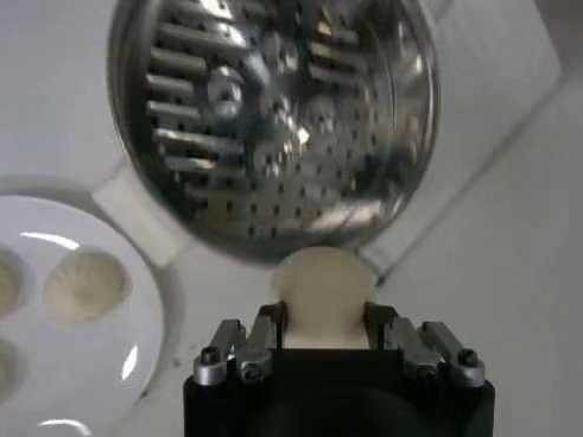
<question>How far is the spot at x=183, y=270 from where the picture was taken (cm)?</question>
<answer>The camera is 53.9 centimetres from the spot at x=183, y=270.</answer>
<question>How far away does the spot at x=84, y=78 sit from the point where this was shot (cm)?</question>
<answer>Depth: 47.3 centimetres.</answer>
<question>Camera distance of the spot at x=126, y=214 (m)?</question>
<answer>Maybe 0.505 metres.</answer>
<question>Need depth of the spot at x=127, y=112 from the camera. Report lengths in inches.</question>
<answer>I'd estimate 12.8 inches.</answer>
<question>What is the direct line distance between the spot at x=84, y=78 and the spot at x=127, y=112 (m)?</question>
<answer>I'd say 0.200 metres.</answer>
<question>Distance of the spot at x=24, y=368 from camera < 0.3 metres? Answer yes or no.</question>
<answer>No</answer>
